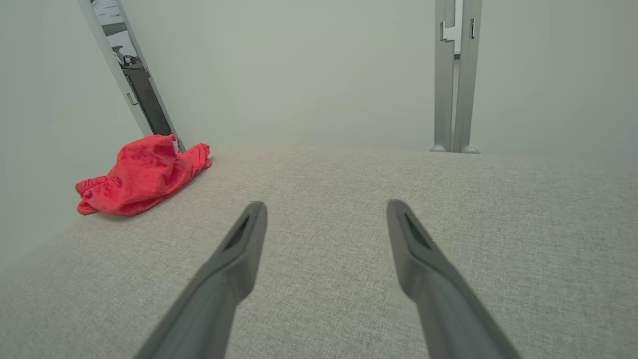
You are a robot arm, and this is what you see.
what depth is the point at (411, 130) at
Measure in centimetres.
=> About 72.8 cm
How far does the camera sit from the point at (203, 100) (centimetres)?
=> About 101.3 cm
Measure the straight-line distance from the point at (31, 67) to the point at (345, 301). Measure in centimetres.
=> About 88.5 cm
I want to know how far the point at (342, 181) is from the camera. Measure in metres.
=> About 0.381 m
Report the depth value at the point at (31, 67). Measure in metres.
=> About 0.664 m
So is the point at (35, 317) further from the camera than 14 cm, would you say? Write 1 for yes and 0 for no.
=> 1
